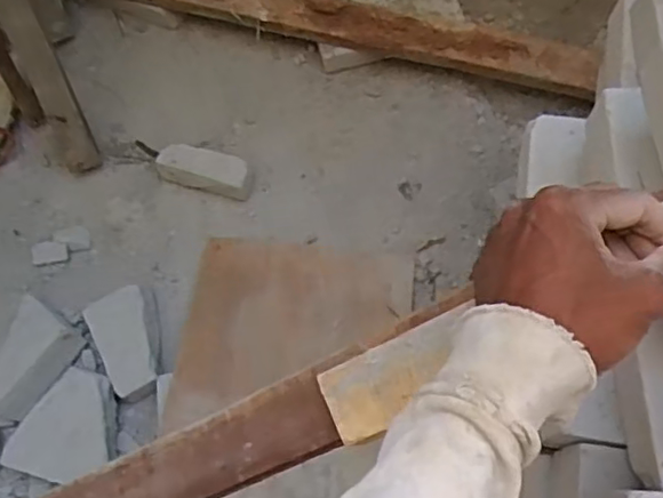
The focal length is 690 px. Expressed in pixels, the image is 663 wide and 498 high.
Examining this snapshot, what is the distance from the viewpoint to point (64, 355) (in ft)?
4.52

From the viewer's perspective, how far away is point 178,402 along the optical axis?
1.23m

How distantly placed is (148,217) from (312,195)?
0.37 metres

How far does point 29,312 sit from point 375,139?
814mm

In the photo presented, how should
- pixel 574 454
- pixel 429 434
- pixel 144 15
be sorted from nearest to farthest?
pixel 429 434
pixel 574 454
pixel 144 15

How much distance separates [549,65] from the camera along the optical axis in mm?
1449

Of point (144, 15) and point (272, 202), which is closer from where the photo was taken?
point (272, 202)

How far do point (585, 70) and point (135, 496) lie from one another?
1.24 meters

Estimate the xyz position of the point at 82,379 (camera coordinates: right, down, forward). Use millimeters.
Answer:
(-507, 267, 1398)

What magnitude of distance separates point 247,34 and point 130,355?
2.637ft

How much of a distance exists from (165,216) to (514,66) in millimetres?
829

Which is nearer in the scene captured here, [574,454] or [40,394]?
[574,454]

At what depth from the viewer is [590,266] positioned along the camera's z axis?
333mm

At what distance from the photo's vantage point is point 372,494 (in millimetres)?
317

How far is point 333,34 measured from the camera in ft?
4.96

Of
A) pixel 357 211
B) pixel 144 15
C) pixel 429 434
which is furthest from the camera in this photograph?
pixel 144 15

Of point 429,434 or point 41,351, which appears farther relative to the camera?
point 41,351

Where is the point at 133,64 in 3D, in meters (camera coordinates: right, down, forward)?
(-0.482, -0.449, 1.665)

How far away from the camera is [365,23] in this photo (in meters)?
1.50

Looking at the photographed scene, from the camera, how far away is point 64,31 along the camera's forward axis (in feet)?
5.33

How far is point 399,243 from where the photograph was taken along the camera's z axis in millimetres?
1482

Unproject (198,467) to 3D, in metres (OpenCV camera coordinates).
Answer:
(-0.106, 0.174, 0.544)

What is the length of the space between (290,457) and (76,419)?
101.7 cm
